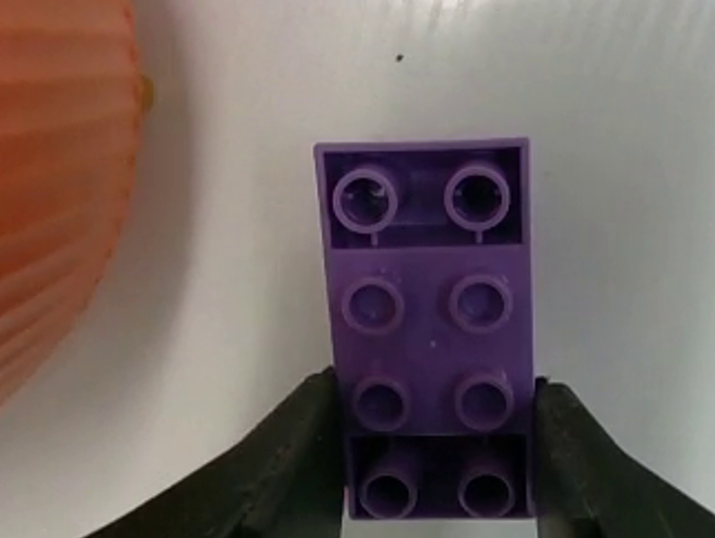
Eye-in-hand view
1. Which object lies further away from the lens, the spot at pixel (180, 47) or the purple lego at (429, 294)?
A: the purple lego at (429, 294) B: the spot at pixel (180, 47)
B
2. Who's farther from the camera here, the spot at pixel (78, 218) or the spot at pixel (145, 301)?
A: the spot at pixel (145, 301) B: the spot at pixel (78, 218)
A
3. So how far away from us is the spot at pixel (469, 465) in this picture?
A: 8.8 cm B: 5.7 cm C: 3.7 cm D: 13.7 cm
D
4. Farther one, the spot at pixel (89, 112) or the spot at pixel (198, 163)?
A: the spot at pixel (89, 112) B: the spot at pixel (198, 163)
B
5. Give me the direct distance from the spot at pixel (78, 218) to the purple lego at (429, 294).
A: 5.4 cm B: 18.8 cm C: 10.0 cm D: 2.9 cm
A
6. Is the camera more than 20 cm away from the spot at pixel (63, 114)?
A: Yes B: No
B
